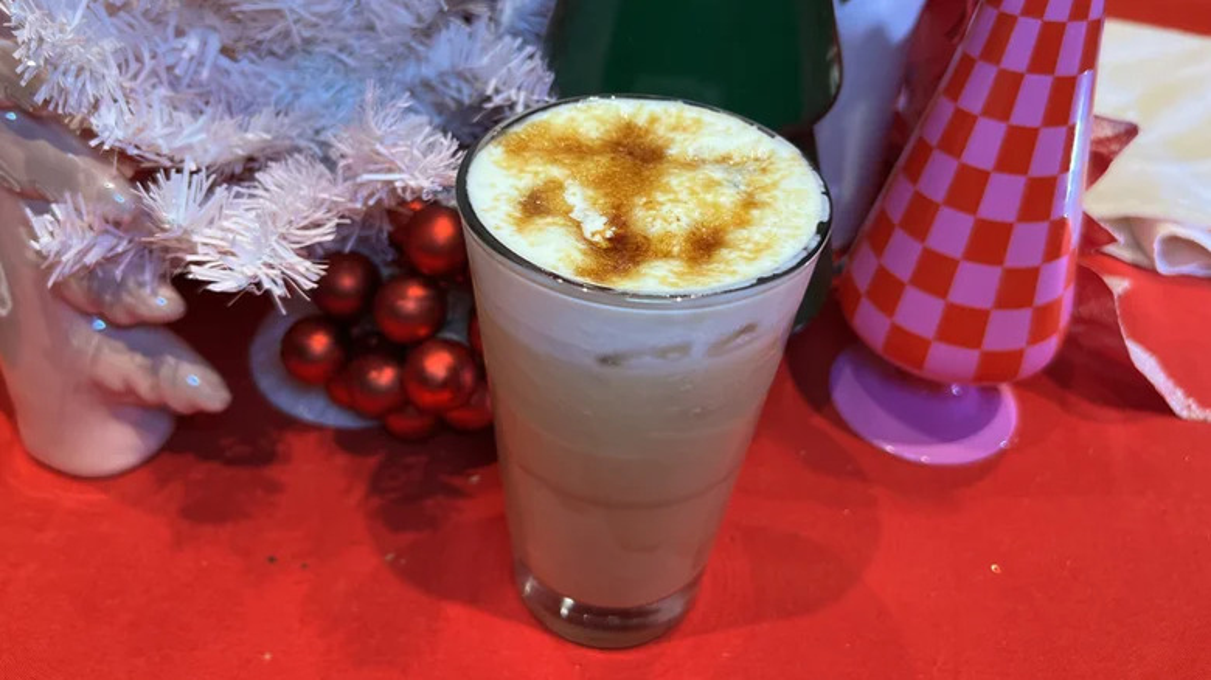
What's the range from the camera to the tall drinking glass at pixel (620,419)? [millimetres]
approximately 353 millimetres
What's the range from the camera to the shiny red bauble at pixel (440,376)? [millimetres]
approximately 427 millimetres
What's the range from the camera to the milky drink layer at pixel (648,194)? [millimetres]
approximately 360 millimetres
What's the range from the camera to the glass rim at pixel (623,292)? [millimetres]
approximately 323 millimetres
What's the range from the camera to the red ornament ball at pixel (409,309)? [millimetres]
approximately 430 millimetres
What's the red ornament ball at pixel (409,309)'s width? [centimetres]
approximately 2.1 centimetres
